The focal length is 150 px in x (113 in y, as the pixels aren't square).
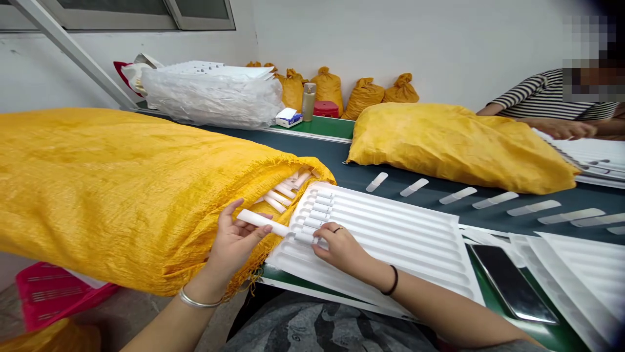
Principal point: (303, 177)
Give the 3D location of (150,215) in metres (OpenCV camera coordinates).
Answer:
(-0.339, 0.113, 0.341)

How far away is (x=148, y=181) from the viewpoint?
1.249ft

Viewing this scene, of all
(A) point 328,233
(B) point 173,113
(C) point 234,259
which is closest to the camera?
(C) point 234,259

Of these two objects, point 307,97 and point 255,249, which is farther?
point 307,97

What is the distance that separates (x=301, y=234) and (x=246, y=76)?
0.736m

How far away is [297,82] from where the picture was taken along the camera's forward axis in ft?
5.380

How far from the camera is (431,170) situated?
533 millimetres

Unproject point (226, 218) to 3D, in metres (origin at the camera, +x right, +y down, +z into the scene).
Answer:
(-0.123, 0.089, 0.247)

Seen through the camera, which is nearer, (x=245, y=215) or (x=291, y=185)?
(x=245, y=215)

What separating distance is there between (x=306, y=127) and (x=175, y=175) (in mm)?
675

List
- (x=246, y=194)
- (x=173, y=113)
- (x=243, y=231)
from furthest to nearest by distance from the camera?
(x=173, y=113) > (x=246, y=194) > (x=243, y=231)

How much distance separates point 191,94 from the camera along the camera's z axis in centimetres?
56.2

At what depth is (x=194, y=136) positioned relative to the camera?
526 millimetres

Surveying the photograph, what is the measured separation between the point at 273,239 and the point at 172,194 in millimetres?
292

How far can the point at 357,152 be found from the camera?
570mm

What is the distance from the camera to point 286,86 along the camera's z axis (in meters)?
1.626

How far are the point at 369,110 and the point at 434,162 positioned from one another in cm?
38.3

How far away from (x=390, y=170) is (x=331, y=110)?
1337 mm

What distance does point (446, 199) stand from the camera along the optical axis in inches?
19.42

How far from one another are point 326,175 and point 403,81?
7.099ft

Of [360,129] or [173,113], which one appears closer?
[360,129]

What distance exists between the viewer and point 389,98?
6.452 ft

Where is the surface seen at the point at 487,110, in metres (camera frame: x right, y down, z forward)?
(0.966, -0.463, 0.801)
